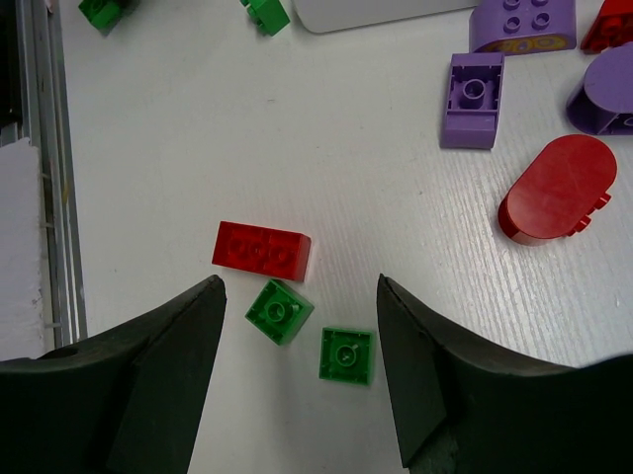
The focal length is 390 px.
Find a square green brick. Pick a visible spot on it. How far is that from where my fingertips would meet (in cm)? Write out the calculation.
Where the fingertips would meet: pixel (300, 285), depth: about 14.9 cm
Square green brick: pixel (280, 311), depth: about 26.6 cm
Ahead = object depth - fingertip depth = 26.6 - 14.9 = 11.7 cm
Right of the fingertips: about -1.9 cm
Down from the fingertips: about 3.1 cm
Distance = sqrt(ahead^2 + right^2 + down^2) = sqrt(11.7^2 + (-1.9)^2 + 3.1^2) = 12.3 cm
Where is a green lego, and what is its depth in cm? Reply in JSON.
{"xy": [269, 15], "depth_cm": 29.6}
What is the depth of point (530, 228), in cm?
21.1
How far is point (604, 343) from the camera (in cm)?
21.9
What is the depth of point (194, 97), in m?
0.329
